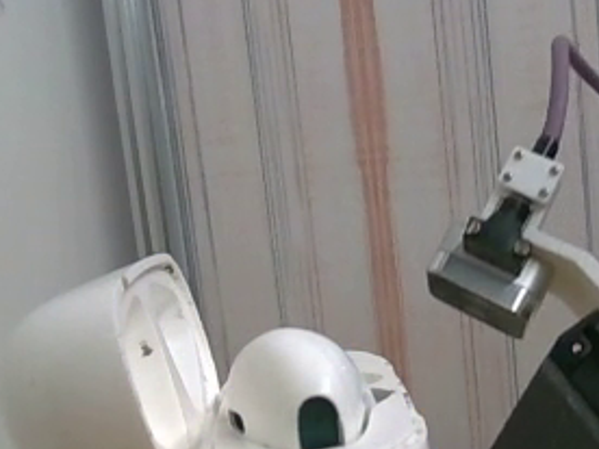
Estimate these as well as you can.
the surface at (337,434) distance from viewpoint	0.069 metres.
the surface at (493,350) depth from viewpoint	0.772 metres.
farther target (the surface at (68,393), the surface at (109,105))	The surface at (109,105).
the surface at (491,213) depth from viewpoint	0.298 metres.
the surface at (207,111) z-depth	0.879 metres.
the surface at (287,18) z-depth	0.823 metres.
